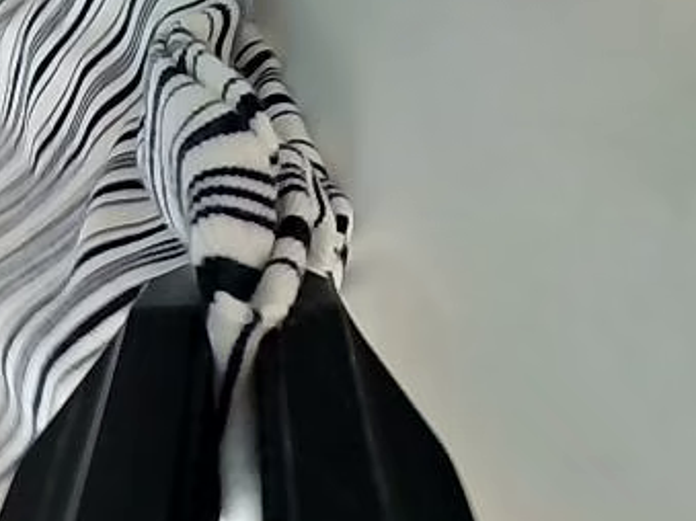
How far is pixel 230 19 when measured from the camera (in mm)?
147

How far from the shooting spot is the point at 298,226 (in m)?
0.092

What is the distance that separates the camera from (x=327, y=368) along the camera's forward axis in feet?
0.217

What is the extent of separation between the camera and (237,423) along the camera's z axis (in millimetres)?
72

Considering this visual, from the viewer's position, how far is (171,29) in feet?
0.493

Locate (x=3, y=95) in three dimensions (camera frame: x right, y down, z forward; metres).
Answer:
(-0.120, -0.058, 0.201)

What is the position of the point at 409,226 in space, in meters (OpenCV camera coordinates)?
(0.012, -0.007, 0.132)

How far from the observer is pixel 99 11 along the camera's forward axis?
0.167 m

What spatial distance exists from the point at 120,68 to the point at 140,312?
0.383ft

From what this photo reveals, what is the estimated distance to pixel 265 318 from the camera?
7.1cm

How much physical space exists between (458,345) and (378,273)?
0.074 feet

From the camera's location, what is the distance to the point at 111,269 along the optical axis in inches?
4.86

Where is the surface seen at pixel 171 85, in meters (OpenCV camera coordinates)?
(-0.033, -0.033, 0.111)

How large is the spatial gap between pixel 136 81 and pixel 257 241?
0.340 ft

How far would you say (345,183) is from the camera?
0.144 metres
